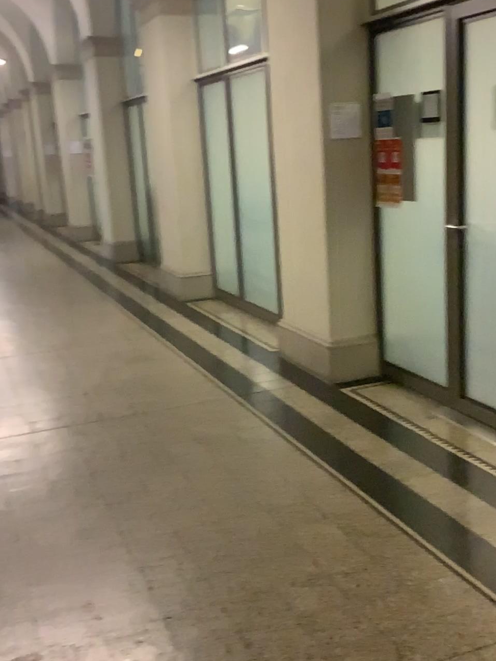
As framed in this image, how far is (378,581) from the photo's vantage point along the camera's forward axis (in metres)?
2.90

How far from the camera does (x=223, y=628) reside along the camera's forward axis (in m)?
2.68

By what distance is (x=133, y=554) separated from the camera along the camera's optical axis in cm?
320

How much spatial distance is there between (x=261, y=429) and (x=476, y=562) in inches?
67.3

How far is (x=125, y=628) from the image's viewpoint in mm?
2710

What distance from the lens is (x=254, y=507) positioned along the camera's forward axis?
3549 millimetres

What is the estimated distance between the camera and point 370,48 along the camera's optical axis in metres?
4.83

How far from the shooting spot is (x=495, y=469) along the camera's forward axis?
12.3 feet

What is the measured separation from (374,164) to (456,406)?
149 centimetres

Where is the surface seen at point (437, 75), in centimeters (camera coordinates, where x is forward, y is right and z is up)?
(417, 96, 129)

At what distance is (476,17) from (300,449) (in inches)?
88.2

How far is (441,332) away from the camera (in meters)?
4.47

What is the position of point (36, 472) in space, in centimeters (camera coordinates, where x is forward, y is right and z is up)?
(406, -103, -69)

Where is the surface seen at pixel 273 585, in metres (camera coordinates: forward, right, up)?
(2.92, 0.09, -0.89)

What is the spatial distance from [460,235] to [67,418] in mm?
2426

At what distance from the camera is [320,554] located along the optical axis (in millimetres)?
3120
